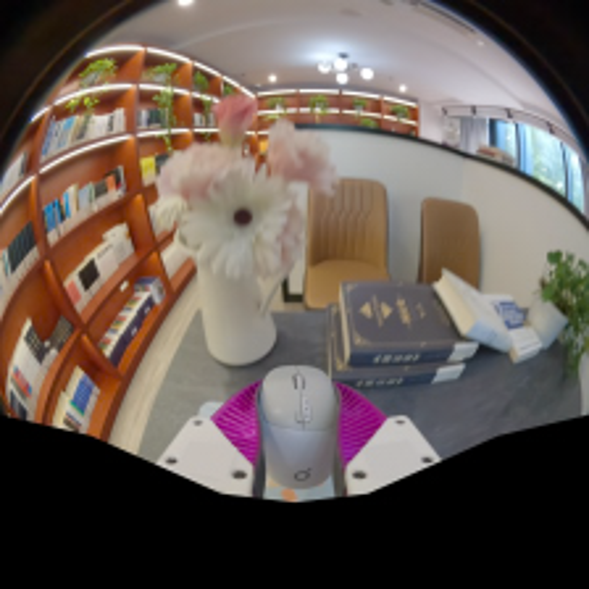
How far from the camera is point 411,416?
27.0 cm

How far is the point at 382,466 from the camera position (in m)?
0.06

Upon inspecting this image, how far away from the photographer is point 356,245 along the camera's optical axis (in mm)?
1157

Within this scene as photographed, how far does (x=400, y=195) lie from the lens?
110.8cm

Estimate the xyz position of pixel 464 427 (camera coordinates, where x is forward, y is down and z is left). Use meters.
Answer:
(0.231, 0.208, -0.263)

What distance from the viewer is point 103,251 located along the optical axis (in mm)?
1026

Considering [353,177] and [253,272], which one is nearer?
[253,272]

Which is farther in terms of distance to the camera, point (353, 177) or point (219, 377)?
point (353, 177)

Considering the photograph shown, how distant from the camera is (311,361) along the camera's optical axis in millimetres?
368

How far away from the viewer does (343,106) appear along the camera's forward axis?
3095 mm

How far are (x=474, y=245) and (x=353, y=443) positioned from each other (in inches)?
47.53

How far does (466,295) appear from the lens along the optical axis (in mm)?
322

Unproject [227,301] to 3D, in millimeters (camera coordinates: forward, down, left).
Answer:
(306, 10, 92)

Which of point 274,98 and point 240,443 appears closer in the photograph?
point 240,443

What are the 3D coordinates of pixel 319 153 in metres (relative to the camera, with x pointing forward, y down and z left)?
(0.178, -0.126, -0.022)

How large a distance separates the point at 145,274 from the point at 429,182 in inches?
82.55

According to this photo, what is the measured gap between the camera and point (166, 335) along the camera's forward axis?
4.578ft

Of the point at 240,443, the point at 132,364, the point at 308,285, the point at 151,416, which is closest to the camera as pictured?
the point at 240,443

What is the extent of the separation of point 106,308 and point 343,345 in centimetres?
159.2

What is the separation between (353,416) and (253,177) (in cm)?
20.3

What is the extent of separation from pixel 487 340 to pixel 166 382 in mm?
569

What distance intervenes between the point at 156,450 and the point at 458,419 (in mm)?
462

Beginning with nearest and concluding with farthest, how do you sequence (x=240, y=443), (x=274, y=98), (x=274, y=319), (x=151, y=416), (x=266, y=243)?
(x=240, y=443) → (x=266, y=243) → (x=151, y=416) → (x=274, y=319) → (x=274, y=98)
